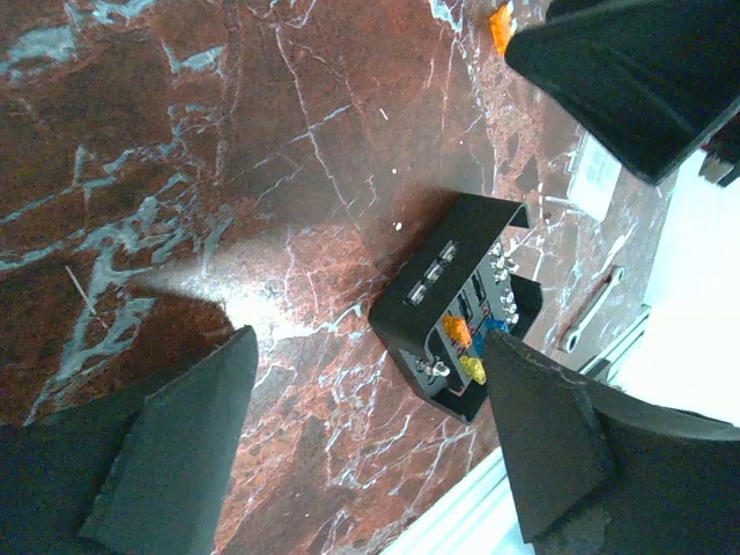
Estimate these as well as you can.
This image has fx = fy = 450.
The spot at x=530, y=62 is 0.032 m above the table.
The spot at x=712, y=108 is 0.095 m above the table.
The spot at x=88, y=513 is 0.064 m above the table.
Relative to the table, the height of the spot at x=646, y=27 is 0.072 m.
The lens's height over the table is 0.126 m.
